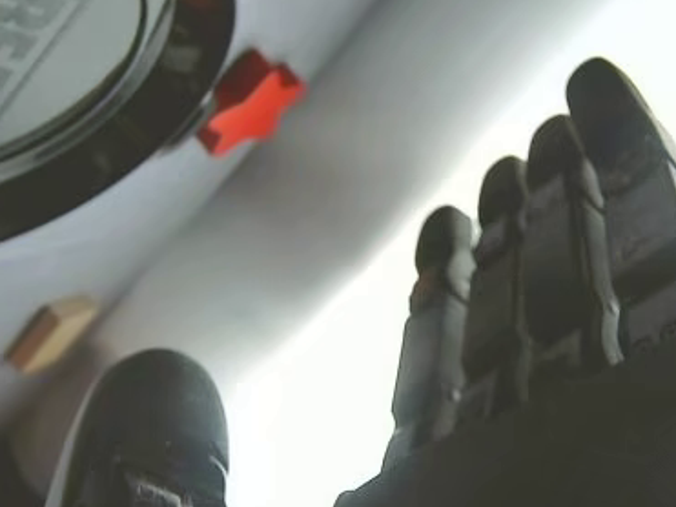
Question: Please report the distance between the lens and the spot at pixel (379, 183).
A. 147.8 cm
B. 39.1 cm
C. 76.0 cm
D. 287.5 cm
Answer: B. 39.1 cm

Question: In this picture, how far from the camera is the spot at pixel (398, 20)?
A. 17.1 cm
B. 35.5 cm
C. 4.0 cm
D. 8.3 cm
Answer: B. 35.5 cm

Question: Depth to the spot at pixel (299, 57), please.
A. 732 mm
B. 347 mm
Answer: B. 347 mm

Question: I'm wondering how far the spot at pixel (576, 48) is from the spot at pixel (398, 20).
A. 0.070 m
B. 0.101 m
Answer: B. 0.101 m

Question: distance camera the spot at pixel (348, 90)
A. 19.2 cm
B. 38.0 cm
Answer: B. 38.0 cm

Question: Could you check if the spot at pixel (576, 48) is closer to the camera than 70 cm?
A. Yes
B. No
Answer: A. Yes

